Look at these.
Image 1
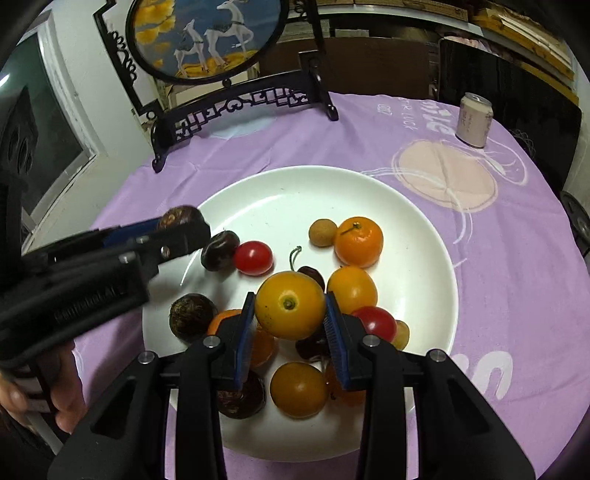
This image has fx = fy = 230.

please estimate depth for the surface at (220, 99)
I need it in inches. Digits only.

14.9

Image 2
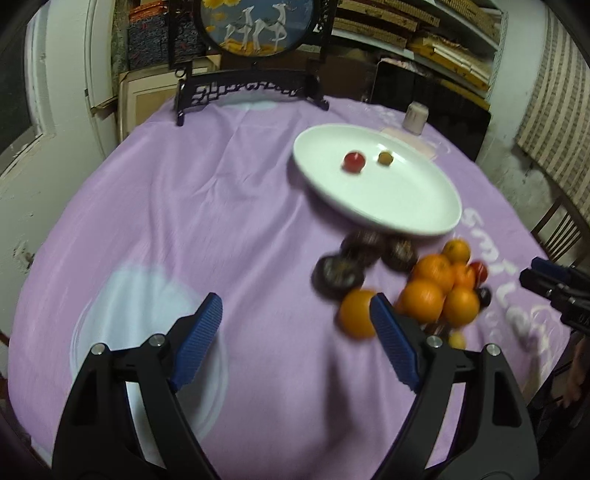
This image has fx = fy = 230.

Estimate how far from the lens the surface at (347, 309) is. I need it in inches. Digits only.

6.0

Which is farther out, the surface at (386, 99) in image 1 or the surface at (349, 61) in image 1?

surface at (349, 61) in image 1

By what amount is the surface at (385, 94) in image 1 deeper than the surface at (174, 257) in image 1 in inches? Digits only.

27.7

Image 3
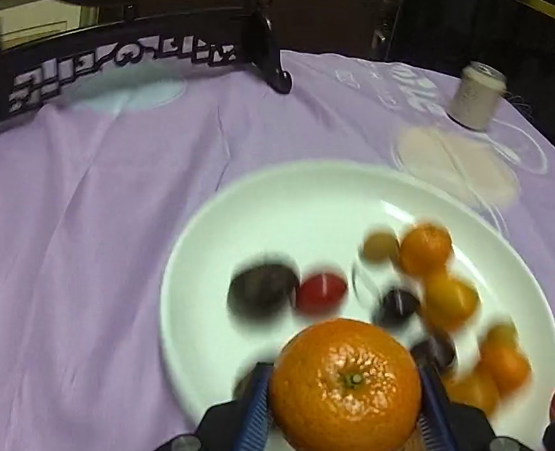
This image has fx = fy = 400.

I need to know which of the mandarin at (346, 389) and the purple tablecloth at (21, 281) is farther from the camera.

purple tablecloth

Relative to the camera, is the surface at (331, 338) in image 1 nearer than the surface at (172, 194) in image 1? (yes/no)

yes

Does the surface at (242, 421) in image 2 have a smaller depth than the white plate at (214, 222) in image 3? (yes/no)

yes

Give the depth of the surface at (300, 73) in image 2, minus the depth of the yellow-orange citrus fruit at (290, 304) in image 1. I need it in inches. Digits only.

15.8

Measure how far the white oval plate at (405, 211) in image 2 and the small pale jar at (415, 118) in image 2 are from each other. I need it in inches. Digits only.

17.1

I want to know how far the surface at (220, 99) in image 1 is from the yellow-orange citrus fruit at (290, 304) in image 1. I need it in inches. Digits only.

17.7

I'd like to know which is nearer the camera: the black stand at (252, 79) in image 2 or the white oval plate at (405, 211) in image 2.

white oval plate

